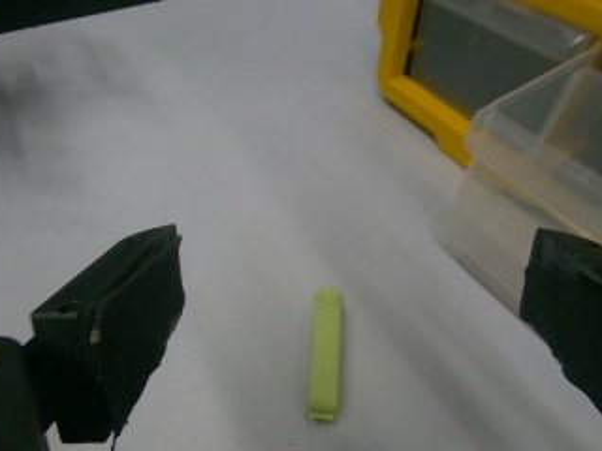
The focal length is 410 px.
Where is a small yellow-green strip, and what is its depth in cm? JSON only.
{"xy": [326, 361], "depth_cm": 19.1}
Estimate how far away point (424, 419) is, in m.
0.18
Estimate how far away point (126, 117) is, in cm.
31.7
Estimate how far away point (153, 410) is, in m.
0.18
